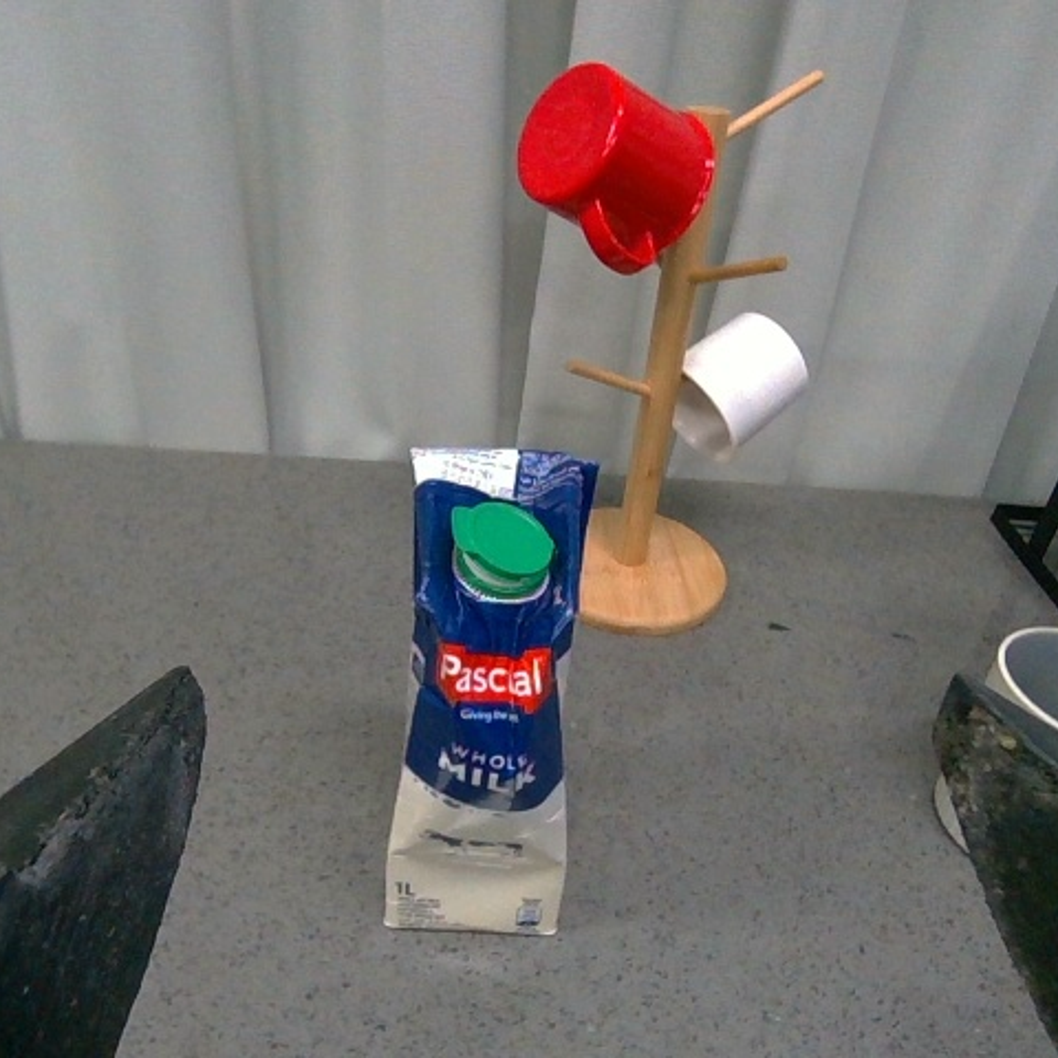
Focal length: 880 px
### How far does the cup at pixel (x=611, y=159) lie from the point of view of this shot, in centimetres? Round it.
It's about 39cm away.

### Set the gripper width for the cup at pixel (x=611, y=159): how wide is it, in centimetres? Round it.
9cm, roughly.

